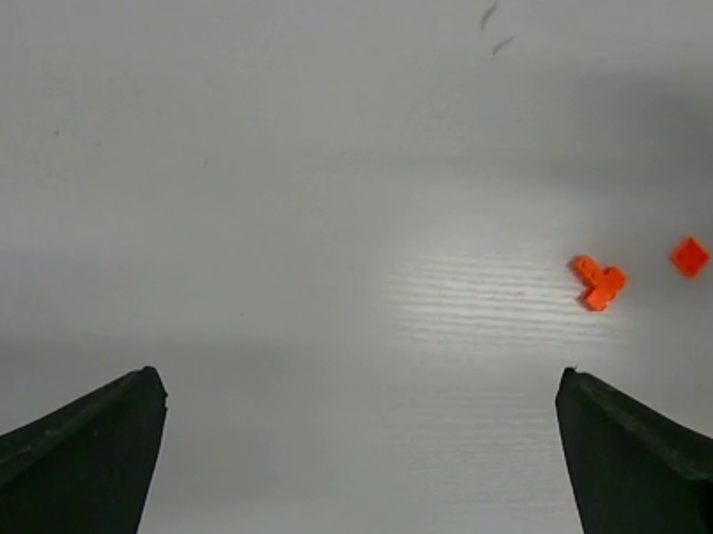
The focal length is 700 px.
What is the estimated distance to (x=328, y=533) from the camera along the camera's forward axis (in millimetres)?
338

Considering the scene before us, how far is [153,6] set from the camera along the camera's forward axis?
34.5cm

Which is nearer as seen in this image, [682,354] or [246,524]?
[246,524]

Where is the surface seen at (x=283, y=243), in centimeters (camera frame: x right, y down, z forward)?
(-3.5, -1.1, 34.4)

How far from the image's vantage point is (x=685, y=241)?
1.193 ft

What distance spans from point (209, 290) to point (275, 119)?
0.09 m

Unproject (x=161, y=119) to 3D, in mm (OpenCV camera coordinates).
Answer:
(-94, -71, 342)

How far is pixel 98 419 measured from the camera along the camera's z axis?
118mm

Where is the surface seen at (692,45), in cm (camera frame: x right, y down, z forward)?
(18.2, -12.0, 37.1)

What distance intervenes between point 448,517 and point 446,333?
94 millimetres

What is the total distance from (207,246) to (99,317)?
61mm

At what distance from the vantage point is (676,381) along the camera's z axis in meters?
0.36

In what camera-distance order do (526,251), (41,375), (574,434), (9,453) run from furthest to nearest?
1. (526,251)
2. (41,375)
3. (574,434)
4. (9,453)

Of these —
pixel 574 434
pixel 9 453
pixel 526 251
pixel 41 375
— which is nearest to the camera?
pixel 9 453

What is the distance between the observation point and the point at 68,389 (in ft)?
1.09

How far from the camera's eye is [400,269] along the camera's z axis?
0.35 meters

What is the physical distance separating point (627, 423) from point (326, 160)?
262mm

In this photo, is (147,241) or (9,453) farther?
(147,241)

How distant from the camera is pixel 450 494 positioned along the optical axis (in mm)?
345

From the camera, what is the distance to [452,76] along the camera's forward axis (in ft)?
1.17

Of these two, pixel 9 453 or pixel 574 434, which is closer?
pixel 9 453

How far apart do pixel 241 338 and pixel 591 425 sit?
0.24m

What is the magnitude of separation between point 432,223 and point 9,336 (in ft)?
0.69
